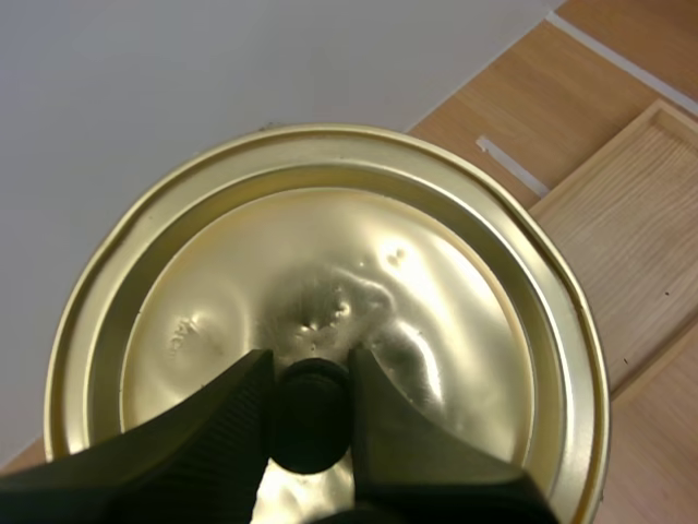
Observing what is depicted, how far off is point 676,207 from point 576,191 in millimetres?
91

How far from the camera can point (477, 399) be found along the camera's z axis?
0.140 meters

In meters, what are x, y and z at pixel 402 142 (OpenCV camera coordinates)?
(0.016, -0.040, 0.143)

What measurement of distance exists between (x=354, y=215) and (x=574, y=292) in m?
0.075

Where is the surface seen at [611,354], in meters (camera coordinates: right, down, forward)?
(0.226, 0.083, 0.374)

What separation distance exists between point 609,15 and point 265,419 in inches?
25.12

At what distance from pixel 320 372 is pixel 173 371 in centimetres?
5.9

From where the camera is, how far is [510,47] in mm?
535

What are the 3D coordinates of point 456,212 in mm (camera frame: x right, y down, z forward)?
(33, -16, 142)

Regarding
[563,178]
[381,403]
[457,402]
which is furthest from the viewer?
[563,178]

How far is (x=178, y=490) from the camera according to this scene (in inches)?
2.70

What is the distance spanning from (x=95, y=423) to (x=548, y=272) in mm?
156

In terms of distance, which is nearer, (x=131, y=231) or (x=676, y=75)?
(x=131, y=231)

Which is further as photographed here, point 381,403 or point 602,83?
point 602,83

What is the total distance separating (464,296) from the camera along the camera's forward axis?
14.4cm

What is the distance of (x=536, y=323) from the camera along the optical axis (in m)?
0.137

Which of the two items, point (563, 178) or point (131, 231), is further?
point (563, 178)

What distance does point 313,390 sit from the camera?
0.382 feet

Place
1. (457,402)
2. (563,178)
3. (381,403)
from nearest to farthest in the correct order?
(381,403) → (457,402) → (563,178)

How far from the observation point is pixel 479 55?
505 mm

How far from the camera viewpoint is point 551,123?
486 mm

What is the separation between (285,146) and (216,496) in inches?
4.17

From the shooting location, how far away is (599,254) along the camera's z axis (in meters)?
0.409
